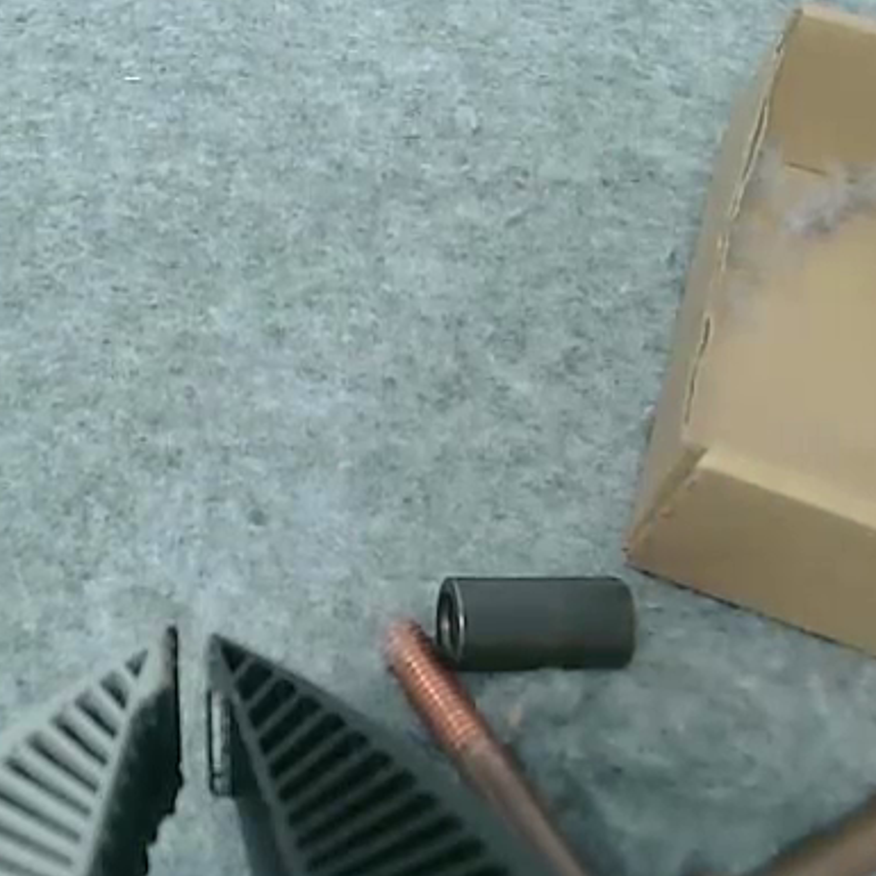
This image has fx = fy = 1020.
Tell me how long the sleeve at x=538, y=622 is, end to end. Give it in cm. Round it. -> 4 centimetres
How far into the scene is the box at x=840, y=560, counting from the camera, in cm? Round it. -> 19 centimetres
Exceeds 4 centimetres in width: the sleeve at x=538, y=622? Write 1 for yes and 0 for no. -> 0
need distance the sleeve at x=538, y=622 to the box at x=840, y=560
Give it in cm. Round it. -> 6 centimetres
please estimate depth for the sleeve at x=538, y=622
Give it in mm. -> 187 millimetres
